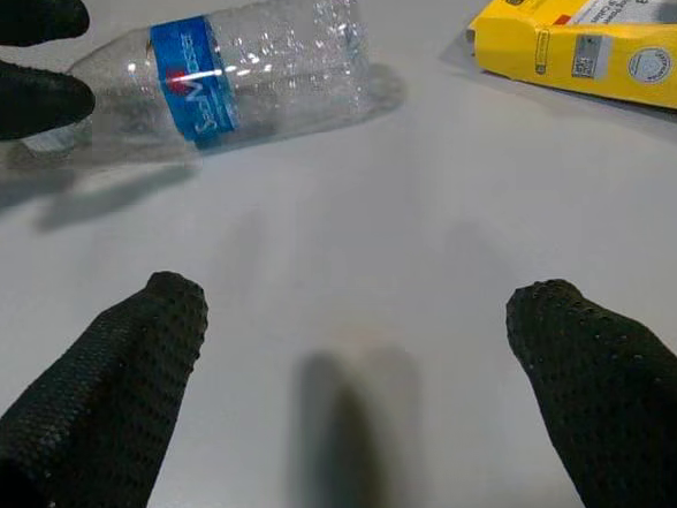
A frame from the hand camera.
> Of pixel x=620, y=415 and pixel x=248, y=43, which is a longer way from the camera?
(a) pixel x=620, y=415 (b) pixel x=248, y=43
b
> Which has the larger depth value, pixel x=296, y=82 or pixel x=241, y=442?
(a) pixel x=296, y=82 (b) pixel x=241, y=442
a
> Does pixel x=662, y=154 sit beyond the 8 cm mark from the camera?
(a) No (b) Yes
b
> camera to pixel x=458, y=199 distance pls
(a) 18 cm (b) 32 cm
a
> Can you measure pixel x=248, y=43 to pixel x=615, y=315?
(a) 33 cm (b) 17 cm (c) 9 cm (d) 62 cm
b
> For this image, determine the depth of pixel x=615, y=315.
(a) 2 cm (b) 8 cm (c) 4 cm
b
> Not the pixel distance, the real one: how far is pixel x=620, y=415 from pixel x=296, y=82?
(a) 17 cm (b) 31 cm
a
